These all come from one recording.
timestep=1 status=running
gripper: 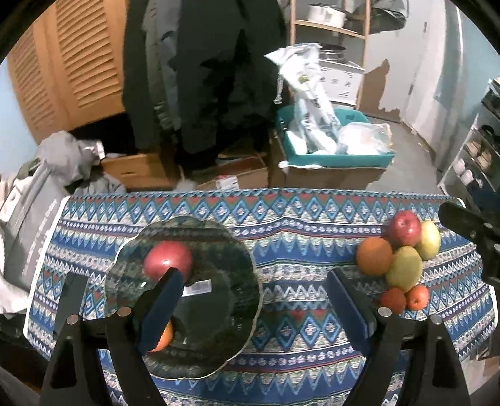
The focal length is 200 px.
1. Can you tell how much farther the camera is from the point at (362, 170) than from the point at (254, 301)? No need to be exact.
Looks like 311 mm.
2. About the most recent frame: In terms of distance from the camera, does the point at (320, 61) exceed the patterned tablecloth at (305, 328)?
Yes.
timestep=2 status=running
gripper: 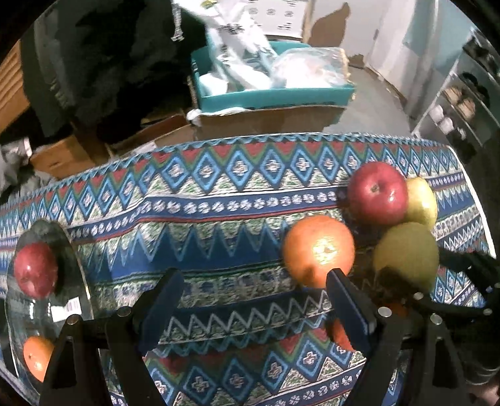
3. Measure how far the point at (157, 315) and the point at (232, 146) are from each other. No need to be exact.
Approximately 188 mm.
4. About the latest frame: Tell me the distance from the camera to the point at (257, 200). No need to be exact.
Maybe 211 mm.
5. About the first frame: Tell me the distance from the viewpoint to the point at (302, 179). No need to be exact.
Its depth is about 562 mm.
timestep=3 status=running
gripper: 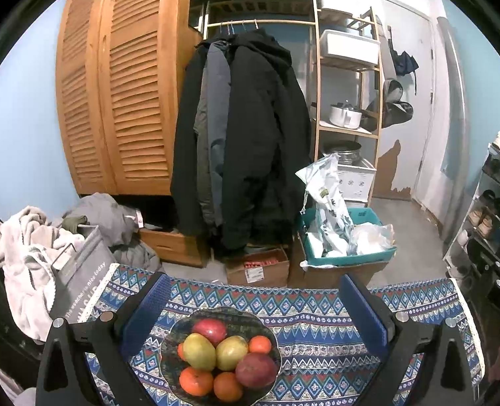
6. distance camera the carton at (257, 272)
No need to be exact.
About 819 mm.
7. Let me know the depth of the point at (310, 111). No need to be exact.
I'd estimate 953 mm.
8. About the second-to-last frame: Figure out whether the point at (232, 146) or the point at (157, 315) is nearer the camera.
It's the point at (157, 315).
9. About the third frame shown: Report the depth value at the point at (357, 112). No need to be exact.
It's about 723 mm away.
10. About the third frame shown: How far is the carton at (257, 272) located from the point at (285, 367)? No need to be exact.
It comes to 522 mm.
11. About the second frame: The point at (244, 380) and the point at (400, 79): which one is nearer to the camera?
That would be the point at (244, 380).
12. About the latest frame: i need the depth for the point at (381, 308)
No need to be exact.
The point at (381, 308) sits about 65 mm away.
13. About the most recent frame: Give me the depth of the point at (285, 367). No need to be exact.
Roughly 300 mm.
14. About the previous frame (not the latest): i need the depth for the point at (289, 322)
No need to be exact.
About 158 mm.
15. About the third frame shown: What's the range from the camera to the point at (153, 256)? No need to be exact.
The depth is 935 mm.
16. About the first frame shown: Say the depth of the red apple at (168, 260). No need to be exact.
Close to 260 mm.
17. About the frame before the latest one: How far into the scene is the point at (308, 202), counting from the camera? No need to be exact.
218 mm, roughly.
